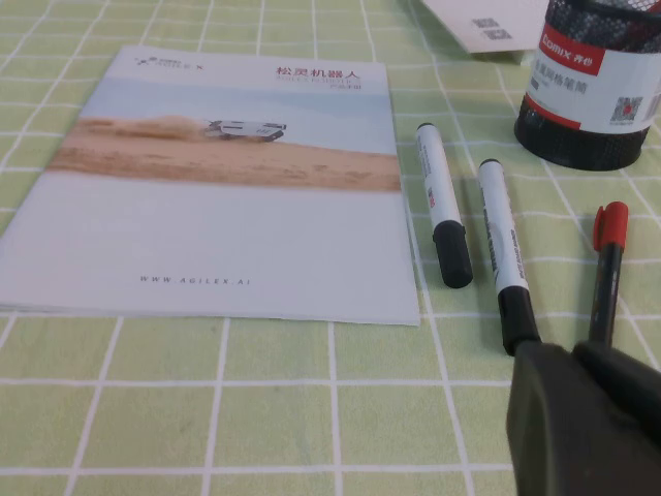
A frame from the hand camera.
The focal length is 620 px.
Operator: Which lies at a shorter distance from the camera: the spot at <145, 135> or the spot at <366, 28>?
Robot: the spot at <145, 135>
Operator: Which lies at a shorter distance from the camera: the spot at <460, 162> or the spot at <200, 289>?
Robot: the spot at <200, 289>
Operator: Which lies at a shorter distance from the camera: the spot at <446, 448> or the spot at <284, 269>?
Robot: the spot at <446, 448>
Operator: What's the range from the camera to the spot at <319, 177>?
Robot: 37.9 cm
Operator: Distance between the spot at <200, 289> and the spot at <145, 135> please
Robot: 14.9 cm
